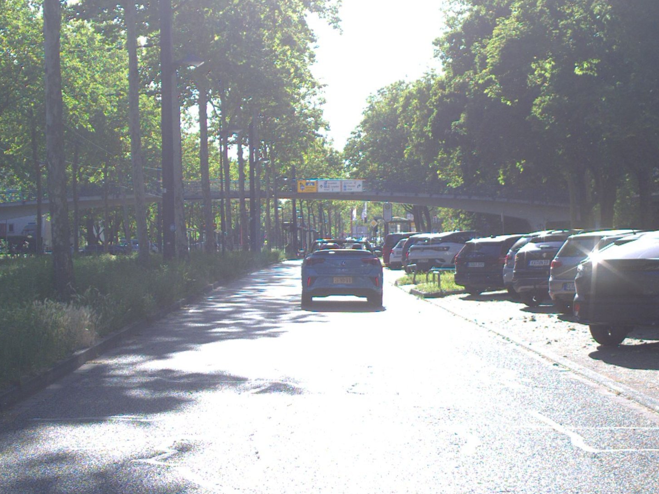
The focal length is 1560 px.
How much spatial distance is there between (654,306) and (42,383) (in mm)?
7953

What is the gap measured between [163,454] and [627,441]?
3.51 m

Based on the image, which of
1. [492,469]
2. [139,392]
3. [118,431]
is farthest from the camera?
[139,392]

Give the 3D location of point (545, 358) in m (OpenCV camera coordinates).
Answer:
(2.76, 1.42, 19.91)

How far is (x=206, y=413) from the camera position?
1359 centimetres

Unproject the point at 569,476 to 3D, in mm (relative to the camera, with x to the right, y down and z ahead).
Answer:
(1553, 1476, 10110)

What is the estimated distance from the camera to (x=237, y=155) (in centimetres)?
7368

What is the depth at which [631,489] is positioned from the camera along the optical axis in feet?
31.4

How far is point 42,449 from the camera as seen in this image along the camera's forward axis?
36.9 feet

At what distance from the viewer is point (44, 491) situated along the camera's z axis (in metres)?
9.45

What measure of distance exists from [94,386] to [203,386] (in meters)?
1.11

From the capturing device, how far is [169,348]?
21.2 m

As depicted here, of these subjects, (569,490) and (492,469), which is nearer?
(569,490)

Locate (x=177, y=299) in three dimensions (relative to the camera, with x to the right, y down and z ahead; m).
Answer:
(-2.88, 1.00, 29.58)

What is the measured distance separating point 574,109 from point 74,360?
3528cm

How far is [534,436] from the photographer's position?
12082 mm

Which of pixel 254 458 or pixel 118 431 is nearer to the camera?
pixel 254 458

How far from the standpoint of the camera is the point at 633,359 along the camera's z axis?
18863 millimetres

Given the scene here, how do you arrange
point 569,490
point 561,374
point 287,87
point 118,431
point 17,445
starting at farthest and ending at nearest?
point 287,87, point 561,374, point 118,431, point 17,445, point 569,490

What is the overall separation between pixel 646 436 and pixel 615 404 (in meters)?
2.32

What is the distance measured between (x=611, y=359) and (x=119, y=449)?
361 inches

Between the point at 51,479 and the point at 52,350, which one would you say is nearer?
the point at 51,479

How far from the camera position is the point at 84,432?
1225 cm
